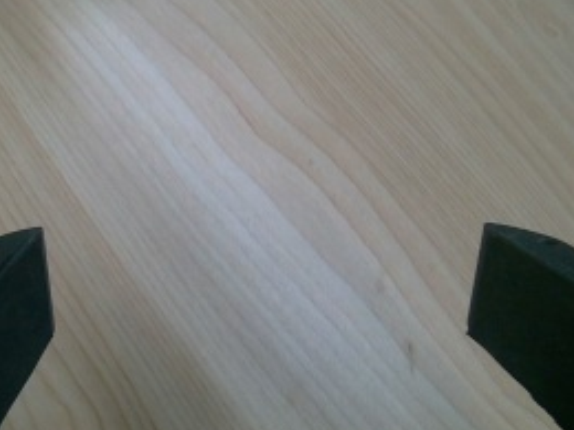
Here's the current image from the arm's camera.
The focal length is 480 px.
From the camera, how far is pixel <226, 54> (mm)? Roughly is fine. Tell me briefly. Pixel <226, 54> sits 188 millimetres from the camera.
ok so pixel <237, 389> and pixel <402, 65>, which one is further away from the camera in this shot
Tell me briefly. In this photo, of pixel <237, 389> and pixel <402, 65>, the more distant one is pixel <402, 65>.
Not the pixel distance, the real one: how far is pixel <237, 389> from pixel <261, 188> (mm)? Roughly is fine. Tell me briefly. The straight-line distance between pixel <237, 389> and pixel <261, 188> is 70 millimetres.
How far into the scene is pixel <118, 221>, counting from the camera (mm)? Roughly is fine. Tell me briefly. From the lens, pixel <118, 221> is about 150 millimetres away.
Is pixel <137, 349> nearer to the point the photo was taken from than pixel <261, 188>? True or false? true
